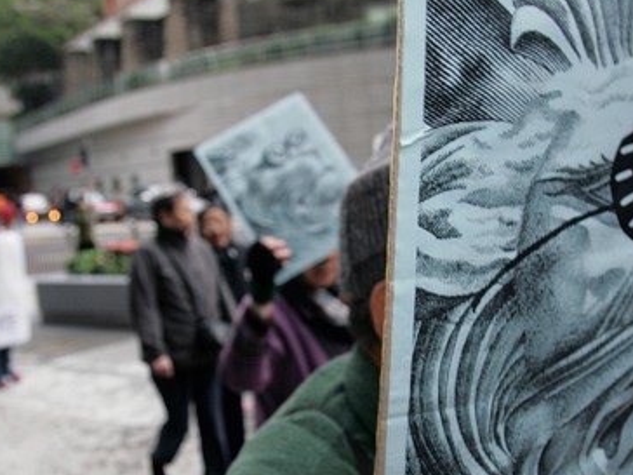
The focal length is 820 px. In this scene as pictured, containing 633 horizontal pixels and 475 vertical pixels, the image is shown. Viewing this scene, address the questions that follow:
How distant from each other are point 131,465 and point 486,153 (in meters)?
5.49

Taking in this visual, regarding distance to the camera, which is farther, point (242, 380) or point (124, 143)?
point (124, 143)

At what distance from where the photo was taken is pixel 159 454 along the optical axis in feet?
16.5

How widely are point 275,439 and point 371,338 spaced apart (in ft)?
0.59

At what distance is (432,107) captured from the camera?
0.64 m

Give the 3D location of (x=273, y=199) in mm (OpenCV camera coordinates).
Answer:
(-168, -144, 3235)

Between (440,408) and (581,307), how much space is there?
0.64 feet

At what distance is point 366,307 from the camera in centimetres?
107

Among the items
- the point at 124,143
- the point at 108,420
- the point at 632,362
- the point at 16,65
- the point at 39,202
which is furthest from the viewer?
the point at 16,65

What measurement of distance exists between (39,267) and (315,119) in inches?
560

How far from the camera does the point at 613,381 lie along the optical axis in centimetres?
84

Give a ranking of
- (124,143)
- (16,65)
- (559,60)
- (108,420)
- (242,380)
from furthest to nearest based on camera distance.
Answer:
(16,65), (124,143), (108,420), (242,380), (559,60)

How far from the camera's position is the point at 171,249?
499 cm

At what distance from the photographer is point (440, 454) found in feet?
2.28

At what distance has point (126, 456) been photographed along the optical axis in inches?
232

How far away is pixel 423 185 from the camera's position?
64 cm

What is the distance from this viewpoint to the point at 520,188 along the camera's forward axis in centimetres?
71

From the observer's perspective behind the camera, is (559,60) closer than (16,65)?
Yes

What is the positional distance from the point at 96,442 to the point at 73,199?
3344 centimetres

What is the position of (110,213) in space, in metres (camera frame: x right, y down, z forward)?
(-8.63, -0.97, 34.30)

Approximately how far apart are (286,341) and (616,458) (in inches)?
101

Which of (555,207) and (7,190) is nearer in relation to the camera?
(555,207)

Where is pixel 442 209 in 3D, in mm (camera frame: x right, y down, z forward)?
(100, -21, 656)
